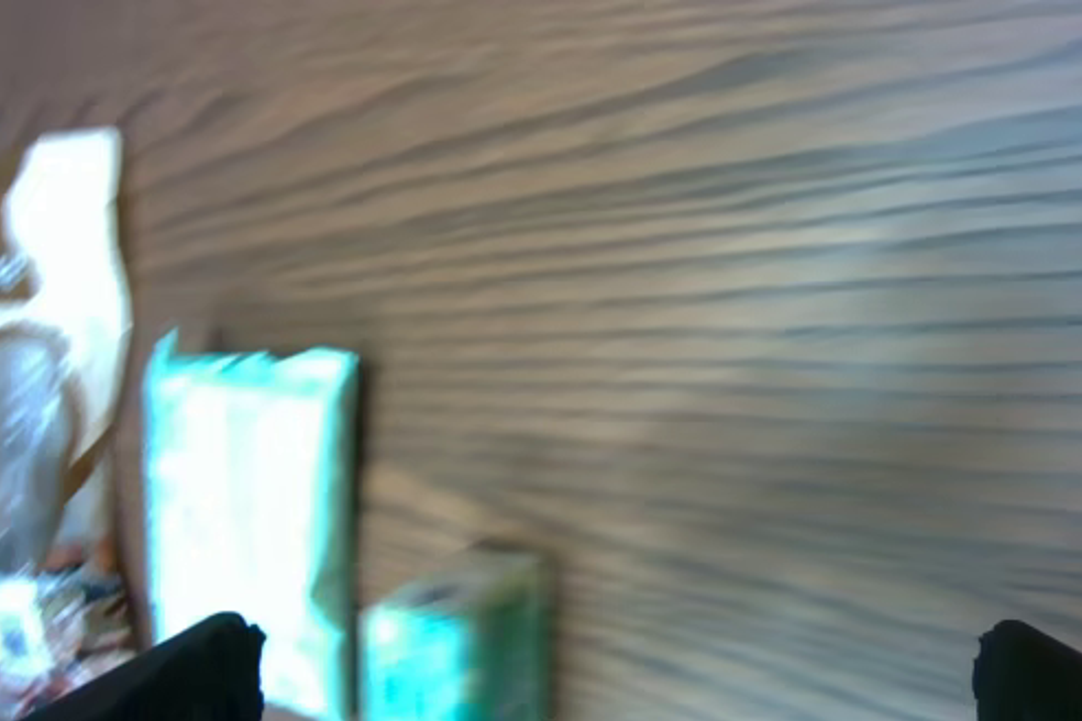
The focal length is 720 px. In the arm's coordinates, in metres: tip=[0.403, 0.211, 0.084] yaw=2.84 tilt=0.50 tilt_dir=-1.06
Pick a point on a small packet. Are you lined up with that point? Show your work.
Small packet: pixel (36, 311)
Where the gripper would land: (774, 502)
Gap right in the picture ~ -0.282 m
Gap up in the picture ~ 0.049 m
Picture right, in the arm's axes = (cos(yaw), sin(yaw)) = (cos(2.84), sin(2.84)) = (-0.955, 0.297)
Picture up, in the arm's axes = (-sin(yaw), cos(yaw)) = (-0.297, -0.955)
Move = gap right * picture right + gap up * picture up = -0.282 * (-0.955, 0.297) + 0.049 * (-0.297, -0.955) = (0.255, -0.131) m
Target = tip + move = (0.403, 0.211) + (0.255, -0.131) = (0.658, 0.080) m
Length of the move = sqrt(0.255**2 + (-0.131)**2) = 0.287 m
Lined up (within 0.02 m)? 0.287 >= 0.02, so no
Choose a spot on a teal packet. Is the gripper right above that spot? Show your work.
Teal packet: pixel (251, 414)
Where the gripper would land: (774, 502)
Gap right in the picture ~ -0.151 m
Gap up in the picture ~ 0.017 m
Picture right, in the arm's axes = (cos(yaw), sin(yaw)) = (cos(2.84), sin(2.84)) = (-0.955, 0.297)
Picture up, in the arm's axes = (-sin(yaw), cos(yaw)) = (-0.297, -0.955)
Move = gap right * picture right + gap up * picture up = -0.151 * (-0.955, 0.297) + 0.017 * (-0.297, -0.955) = (0.139, -0.061) m
Target = tip + move = (0.403, 0.211) + (0.139, -0.061) = (0.542, 0.150) m
Length of the move = sqrt(0.139**2 + (-0.061)**2) = 0.152 m
Lined up (within 0.02 m)? 0.152 >= 0.02, so no
